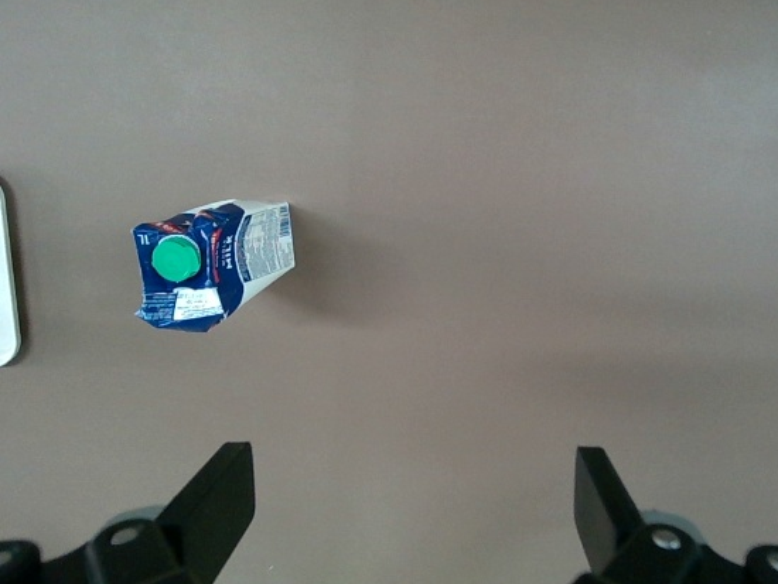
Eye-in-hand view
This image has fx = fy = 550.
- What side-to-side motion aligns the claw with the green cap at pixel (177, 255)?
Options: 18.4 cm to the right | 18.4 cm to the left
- 18.4 cm to the left
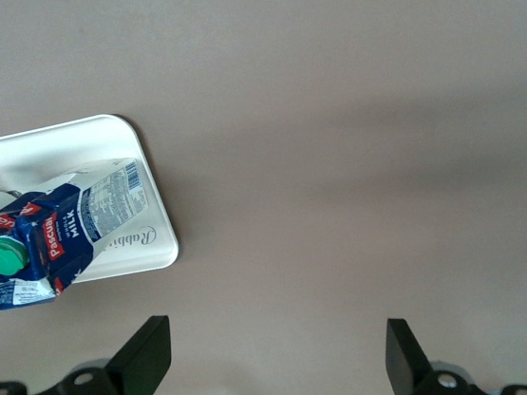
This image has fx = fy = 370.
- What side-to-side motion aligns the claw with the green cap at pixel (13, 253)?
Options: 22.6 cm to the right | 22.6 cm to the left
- 22.6 cm to the left
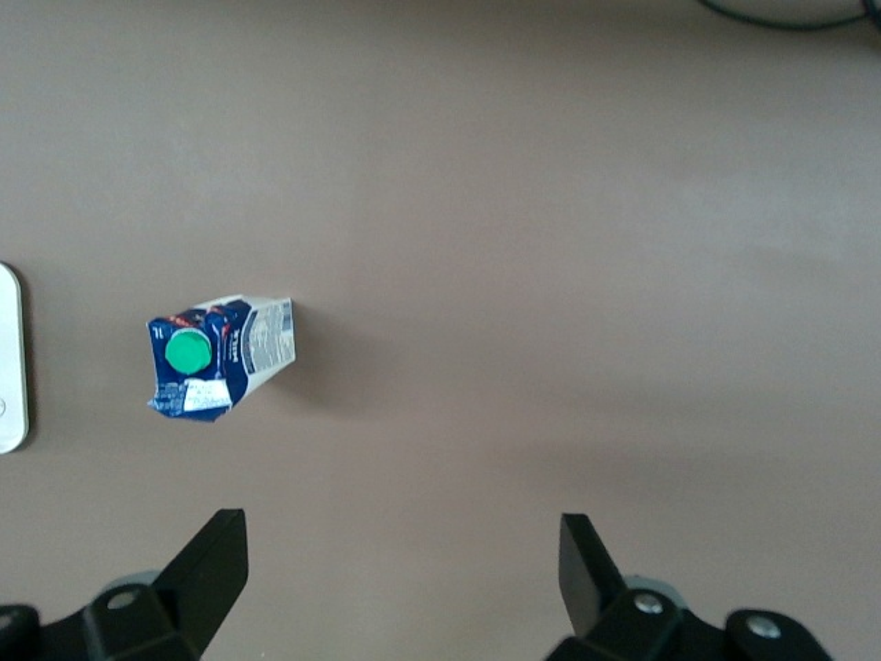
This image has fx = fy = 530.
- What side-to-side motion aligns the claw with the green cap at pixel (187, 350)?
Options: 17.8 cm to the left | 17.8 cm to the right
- 17.8 cm to the left
